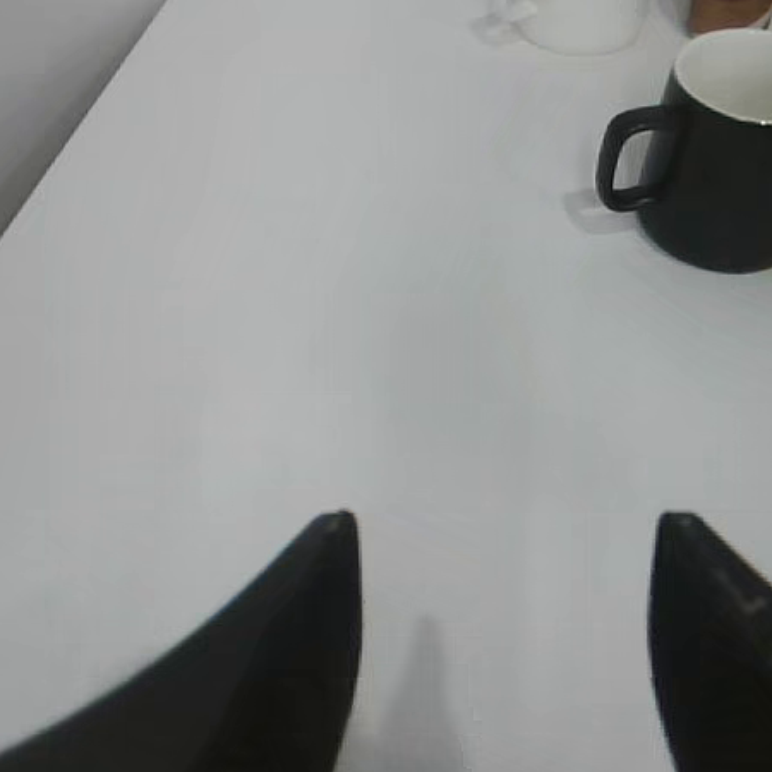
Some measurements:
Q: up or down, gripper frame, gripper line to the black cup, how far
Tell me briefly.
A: You need 38 millimeters up.
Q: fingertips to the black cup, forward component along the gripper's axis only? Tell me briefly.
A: 267 millimeters ahead.
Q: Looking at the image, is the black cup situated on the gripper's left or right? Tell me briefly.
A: Confirmed: right.
